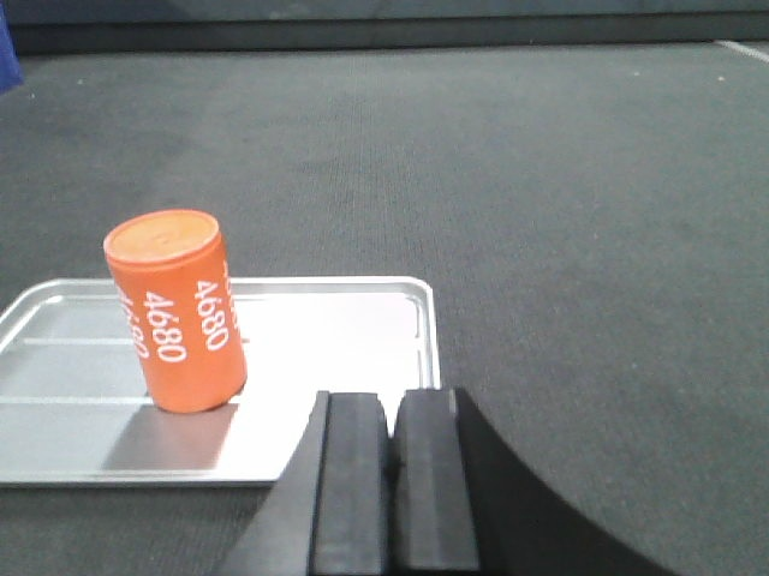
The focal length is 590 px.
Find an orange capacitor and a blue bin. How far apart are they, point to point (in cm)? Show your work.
Orange capacitor: pixel (166, 255), depth ≈ 24.1 cm
Blue bin: pixel (9, 65), depth ≈ 72.8 cm
Offset in the image plane ≈ 44.2 cm
Depth offset = 72.8 - 24.1 = 48.7 cm
Total distance = √(offset in the image plane² + depth offset²) = √(44.2² + 48.7²) = 65.8 cm
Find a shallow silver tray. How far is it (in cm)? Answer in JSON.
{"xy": [81, 425], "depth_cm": 26.9}
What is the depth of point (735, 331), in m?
0.321
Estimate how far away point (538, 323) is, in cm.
33.0
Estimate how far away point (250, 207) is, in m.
0.460
